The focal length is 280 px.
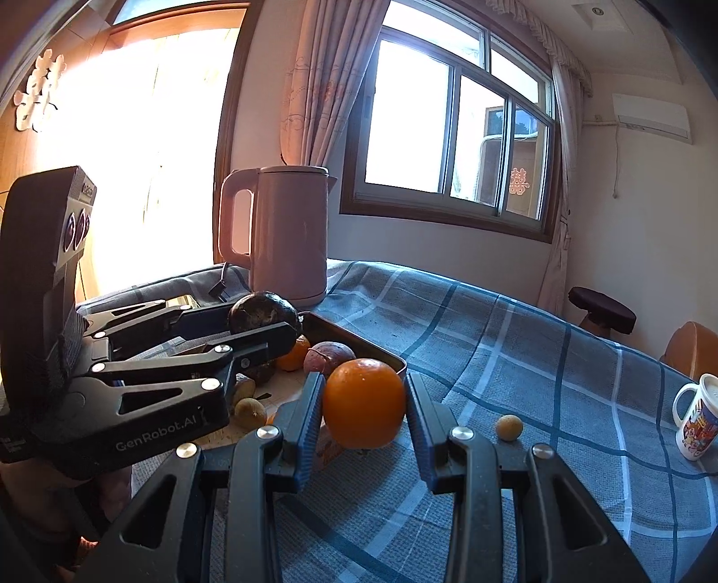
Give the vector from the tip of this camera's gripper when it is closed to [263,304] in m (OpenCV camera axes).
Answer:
(-0.060, -0.039, 0.028)

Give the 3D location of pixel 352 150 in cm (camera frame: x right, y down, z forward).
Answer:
(-4.4, -69.8, 107.0)

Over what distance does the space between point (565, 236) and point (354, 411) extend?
249.4 cm

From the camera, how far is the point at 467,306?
416mm

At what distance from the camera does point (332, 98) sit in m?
0.830

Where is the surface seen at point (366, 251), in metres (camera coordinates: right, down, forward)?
(0.023, -0.276, 1.301)

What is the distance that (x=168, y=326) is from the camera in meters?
0.138

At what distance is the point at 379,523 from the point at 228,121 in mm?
1239

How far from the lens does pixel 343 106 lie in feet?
2.815

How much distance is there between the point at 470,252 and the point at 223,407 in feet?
5.566

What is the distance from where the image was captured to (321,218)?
1.413ft

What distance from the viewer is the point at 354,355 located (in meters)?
0.265

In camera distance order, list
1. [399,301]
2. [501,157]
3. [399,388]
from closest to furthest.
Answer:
[399,388]
[399,301]
[501,157]

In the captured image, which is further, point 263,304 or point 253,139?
point 253,139

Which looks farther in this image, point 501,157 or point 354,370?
point 501,157

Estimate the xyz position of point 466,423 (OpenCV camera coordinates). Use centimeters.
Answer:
(10.2, 11.2, 23.9)

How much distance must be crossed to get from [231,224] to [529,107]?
2.219 metres

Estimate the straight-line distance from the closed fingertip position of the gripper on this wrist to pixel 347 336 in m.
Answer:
0.165

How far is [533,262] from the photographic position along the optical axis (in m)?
1.891

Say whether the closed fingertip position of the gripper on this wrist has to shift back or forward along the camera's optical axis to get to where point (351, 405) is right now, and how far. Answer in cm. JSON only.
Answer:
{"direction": "back", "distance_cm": 2.8}

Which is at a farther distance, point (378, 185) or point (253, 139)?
point (378, 185)

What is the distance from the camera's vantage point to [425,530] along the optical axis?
13.8 cm

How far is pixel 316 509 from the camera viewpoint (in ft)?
0.494

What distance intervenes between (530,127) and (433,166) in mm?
1123

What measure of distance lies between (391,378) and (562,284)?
8.172 ft

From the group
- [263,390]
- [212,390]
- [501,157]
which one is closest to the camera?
[212,390]

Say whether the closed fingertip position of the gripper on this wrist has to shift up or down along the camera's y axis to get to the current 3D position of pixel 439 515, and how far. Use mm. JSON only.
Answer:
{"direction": "down", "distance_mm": 110}
